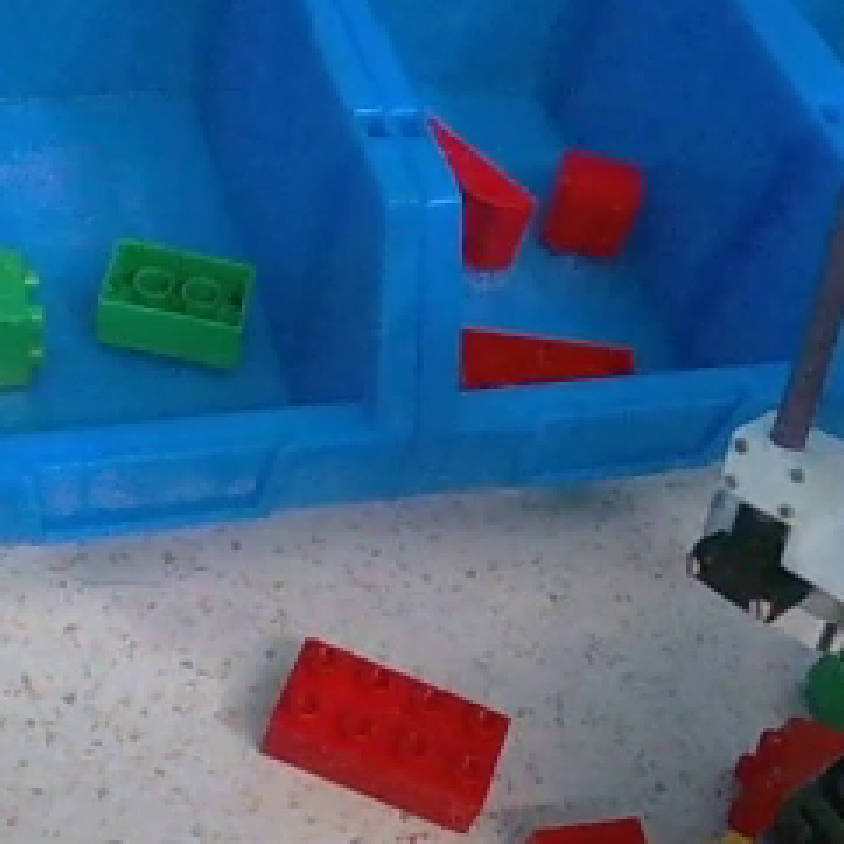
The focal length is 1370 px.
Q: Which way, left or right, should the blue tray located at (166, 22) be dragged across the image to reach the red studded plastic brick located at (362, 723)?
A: Right
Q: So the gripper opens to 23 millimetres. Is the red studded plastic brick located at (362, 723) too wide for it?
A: Yes
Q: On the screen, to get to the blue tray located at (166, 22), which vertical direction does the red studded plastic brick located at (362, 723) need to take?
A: Up
